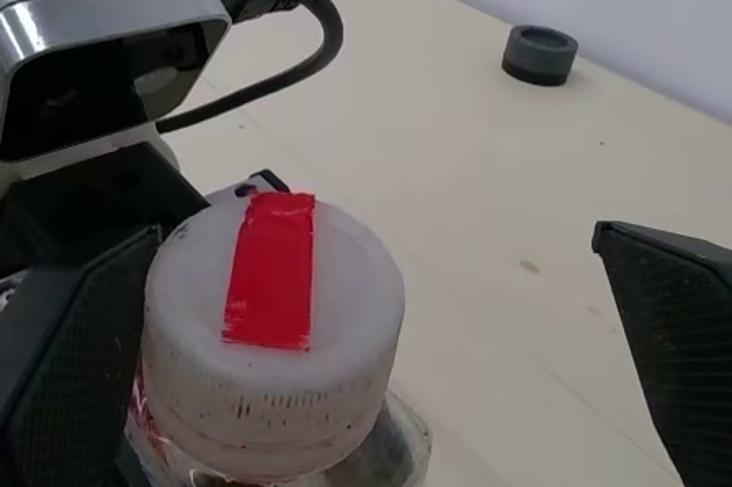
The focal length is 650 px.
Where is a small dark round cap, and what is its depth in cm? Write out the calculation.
Position in the image: (540, 53)
Opposite edges: (507, 45), (571, 66)
Span in pixels = √((571 - 507)² + (66 - 45)²) = 67 px
True span ≈ 6.1 cm
Depth = focal length × true span / span in pixels = 650 × 6.1 / 67 = 59.2 cm
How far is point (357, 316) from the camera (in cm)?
9.6
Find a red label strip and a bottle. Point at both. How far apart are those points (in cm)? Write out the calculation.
Red label strip: pixel (270, 281), depth ≈ 9.7 cm
Bottle: pixel (278, 445), depth ≈ 9.1 cm
Gap across the image ≈ 2.2 cm
Depth gap = 9.7 - 9.1 = 0.6 cm
Total distance = √(gap across the image² + depth gap²) = √(2.2² + 0.6²) = 2.3 cm
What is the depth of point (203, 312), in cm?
9.4
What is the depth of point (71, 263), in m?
0.079
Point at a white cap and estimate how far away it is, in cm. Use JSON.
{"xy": [263, 414], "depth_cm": 8.8}
